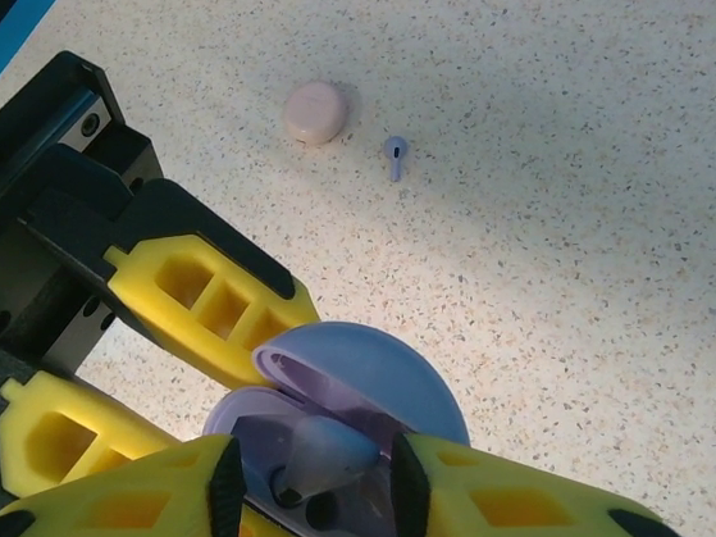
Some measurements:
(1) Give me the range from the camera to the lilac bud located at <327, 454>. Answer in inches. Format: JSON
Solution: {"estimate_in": 3.8}
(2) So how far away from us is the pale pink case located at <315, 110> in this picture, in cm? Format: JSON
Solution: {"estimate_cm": 37.3}
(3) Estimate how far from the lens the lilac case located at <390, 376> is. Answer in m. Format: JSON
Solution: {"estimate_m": 0.093}
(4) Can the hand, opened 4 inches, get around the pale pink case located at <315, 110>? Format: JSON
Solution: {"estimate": true}
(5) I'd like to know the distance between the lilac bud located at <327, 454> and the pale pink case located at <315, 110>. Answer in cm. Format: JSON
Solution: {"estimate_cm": 31.8}
